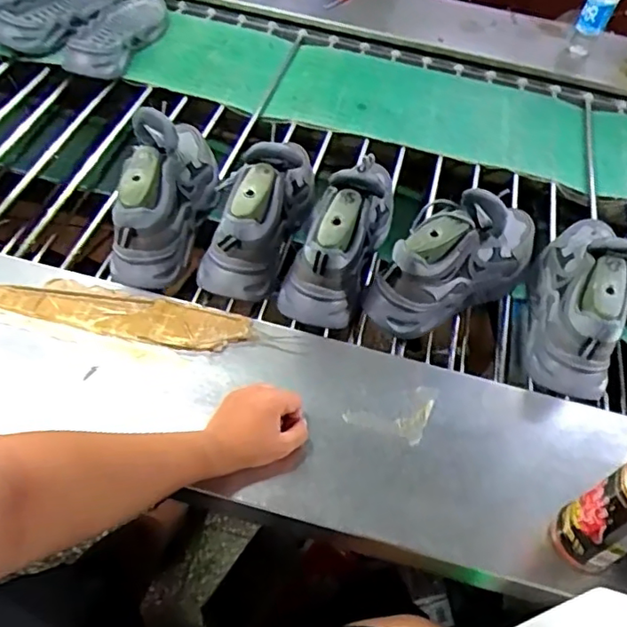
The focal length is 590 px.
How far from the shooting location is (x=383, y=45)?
1166mm

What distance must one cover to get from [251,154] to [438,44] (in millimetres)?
638

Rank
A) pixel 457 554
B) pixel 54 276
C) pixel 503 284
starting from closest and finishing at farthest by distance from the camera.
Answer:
pixel 457 554, pixel 54 276, pixel 503 284

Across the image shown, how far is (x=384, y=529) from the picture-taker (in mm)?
614

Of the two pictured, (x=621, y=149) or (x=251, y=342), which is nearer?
(x=251, y=342)

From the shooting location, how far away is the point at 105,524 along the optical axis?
19.15 inches

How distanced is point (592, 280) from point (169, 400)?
53.4 centimetres

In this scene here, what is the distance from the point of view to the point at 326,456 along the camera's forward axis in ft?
2.147

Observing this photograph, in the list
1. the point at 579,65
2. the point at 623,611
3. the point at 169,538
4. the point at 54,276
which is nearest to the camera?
the point at 623,611

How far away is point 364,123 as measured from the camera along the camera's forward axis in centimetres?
102.6

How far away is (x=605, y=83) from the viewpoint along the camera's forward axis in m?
1.219

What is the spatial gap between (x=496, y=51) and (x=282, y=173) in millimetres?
696

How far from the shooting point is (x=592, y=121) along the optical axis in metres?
1.157

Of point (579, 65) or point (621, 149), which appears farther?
point (579, 65)

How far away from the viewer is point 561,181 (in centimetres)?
105.8

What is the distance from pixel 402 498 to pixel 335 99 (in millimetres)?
754

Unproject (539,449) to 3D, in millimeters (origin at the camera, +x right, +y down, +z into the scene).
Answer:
(265, 160, 688)

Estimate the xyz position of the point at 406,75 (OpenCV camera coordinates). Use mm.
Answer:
(183, -469, 1155)

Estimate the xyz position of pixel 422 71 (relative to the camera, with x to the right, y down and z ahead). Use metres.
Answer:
(0.216, -0.481, 1.166)

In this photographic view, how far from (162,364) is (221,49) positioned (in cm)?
69.0

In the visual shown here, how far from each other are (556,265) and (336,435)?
418mm

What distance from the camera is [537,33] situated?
1.231 metres

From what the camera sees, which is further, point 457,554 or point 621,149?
point 621,149
